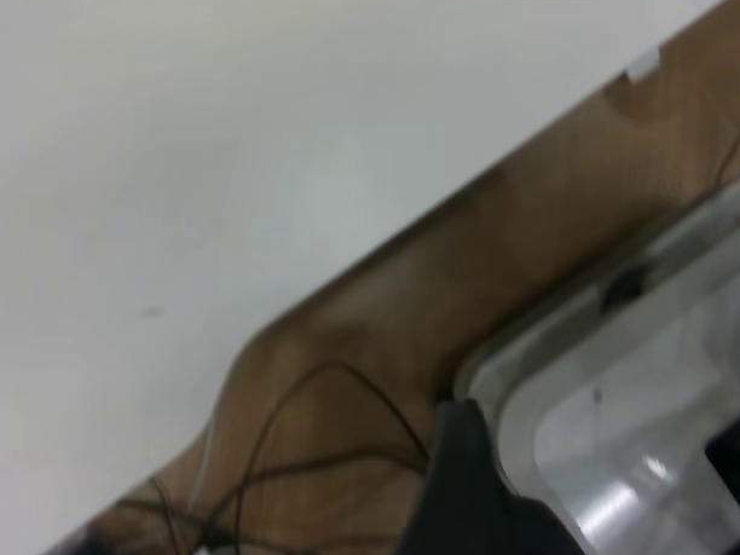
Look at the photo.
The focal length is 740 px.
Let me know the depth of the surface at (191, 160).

33.2 cm

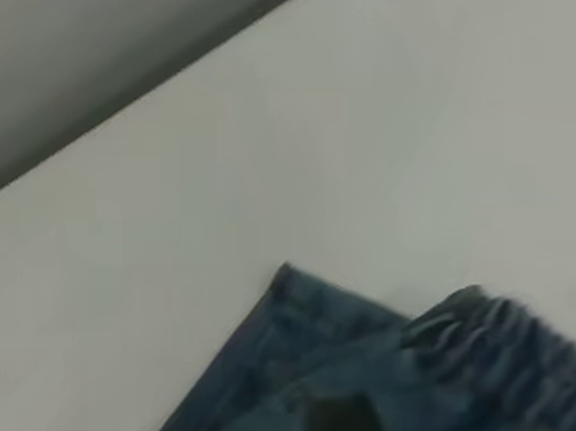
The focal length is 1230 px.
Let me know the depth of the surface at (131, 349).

52.7 cm

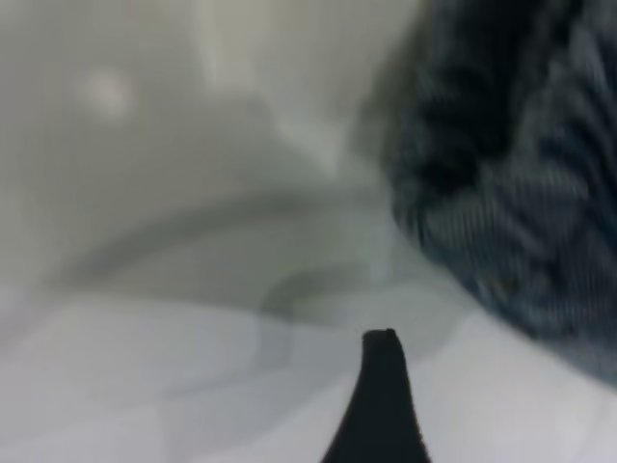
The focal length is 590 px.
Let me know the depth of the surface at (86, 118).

10.7 cm

